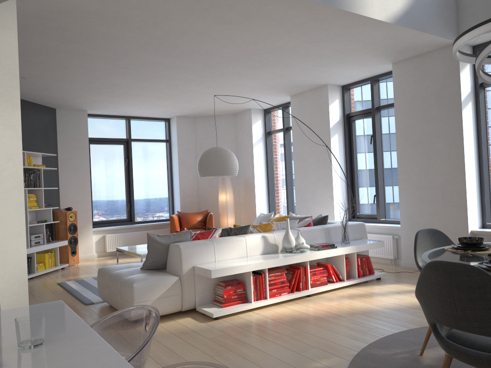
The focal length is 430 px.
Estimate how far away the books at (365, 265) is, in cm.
557.0
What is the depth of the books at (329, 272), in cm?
517.9
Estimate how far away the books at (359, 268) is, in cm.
542.9
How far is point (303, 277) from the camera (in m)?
4.91
